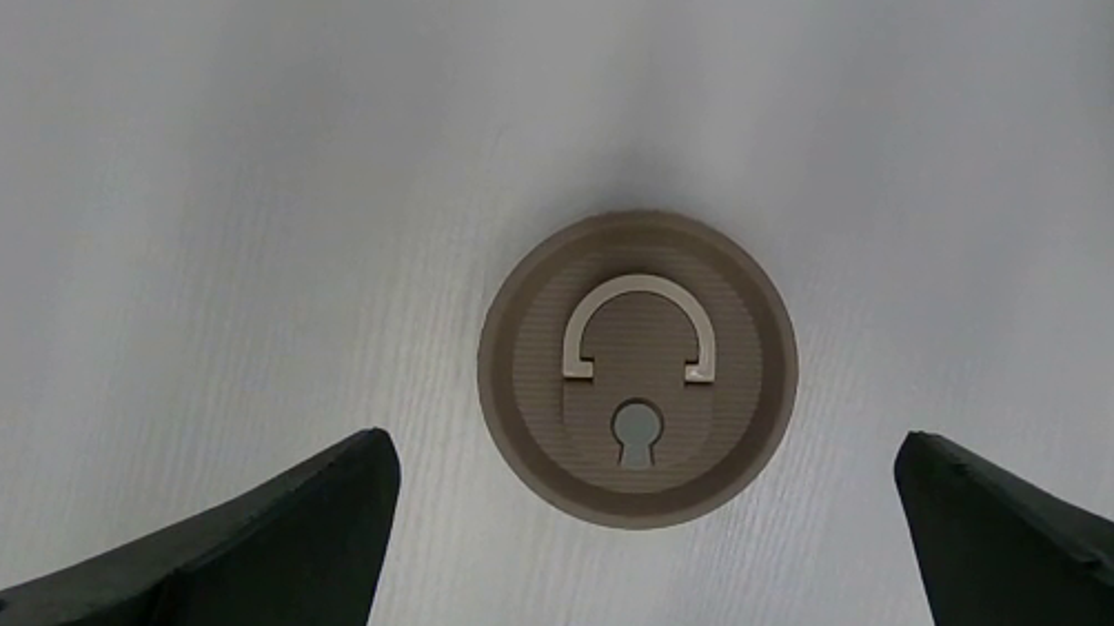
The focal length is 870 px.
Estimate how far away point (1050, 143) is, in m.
0.330
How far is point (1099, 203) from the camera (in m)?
0.333
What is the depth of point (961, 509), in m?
0.123
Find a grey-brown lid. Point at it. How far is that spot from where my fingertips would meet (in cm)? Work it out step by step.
Where the fingertips would meet: at (653, 458), depth ≈ 14.9 cm
Grey-brown lid: at (640, 331), depth ≈ 31.1 cm
Forward = object depth − fingertip depth = 31.1 − 14.9 = 16.2 cm
Right of the fingertips ≈ -0.7 cm
Down from the fingertips ≈ -2.4 cm
Distance = √(forward² + right² + down²) = √(16.2² + (-0.7)² + (-2.4)²) = 16.4 cm
